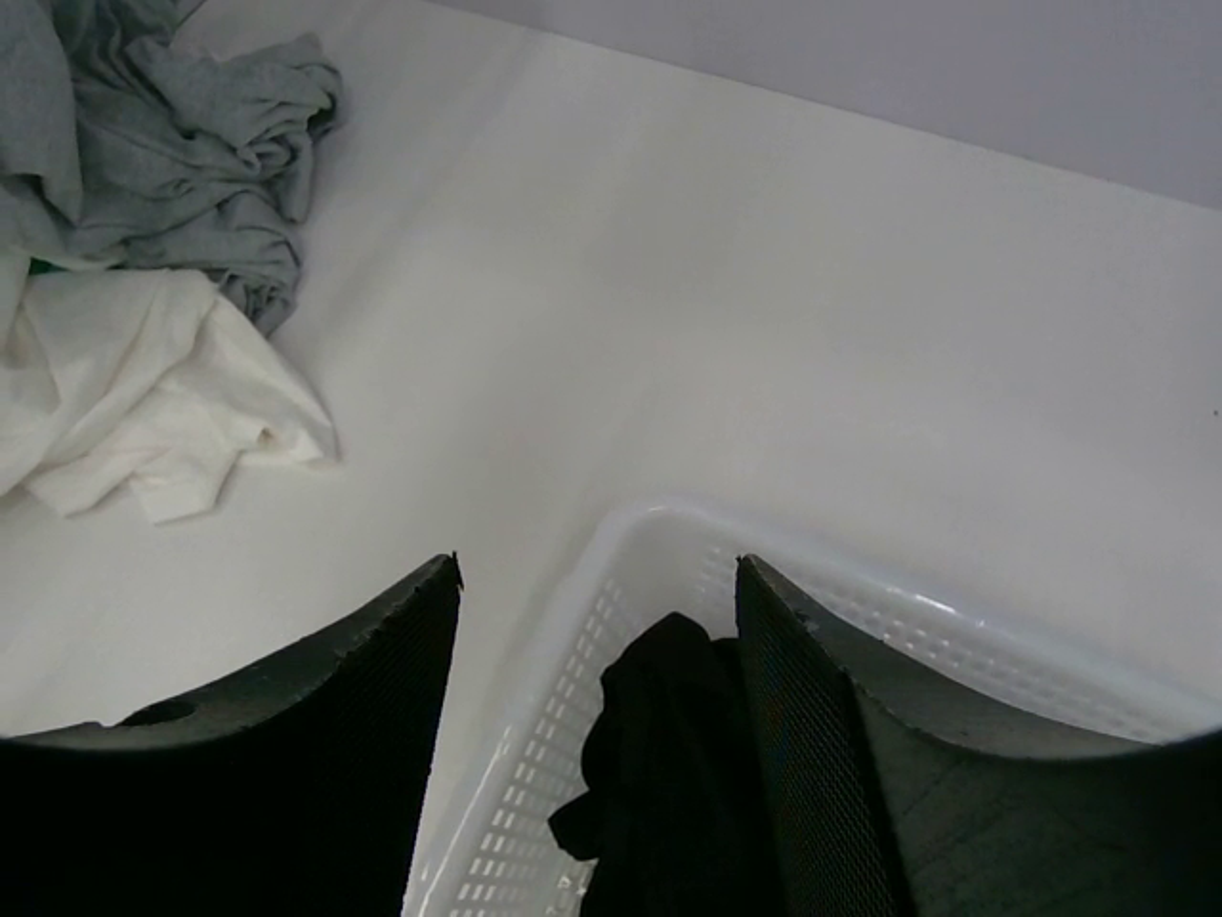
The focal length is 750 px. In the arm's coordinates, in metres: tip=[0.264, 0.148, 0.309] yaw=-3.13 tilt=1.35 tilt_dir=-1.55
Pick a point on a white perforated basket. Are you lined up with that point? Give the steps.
White perforated basket: pixel (663, 554)
Going straight down, the gripper lands at: (614, 734)
Offset right in the image ≈ 0.025 m
Offset up in the image ≈ 0.083 m
Image right, in the arm's axes = (cos(yaw), sin(yaw)) = (cos(-3.13), sin(-3.13)) = (-1.000, -0.012)
Image up, in the arm's axes = (-sin(yaw), cos(yaw)) = (0.012, -1.000)
Move = offset right × image right + offset up × image up = 0.025 × (-1.000, -0.012) + 0.083 × (0.012, -1.000) = (-0.024, -0.083) m
Target = tip + move = (0.264, 0.148) + (-0.024, -0.083) = (0.240, 0.065) m
Distance to move = √((-0.024)² + (-0.083)²) = 0.086 m
Lined up (within 0.02 m)? 0.086 ≥ 0.02, so no
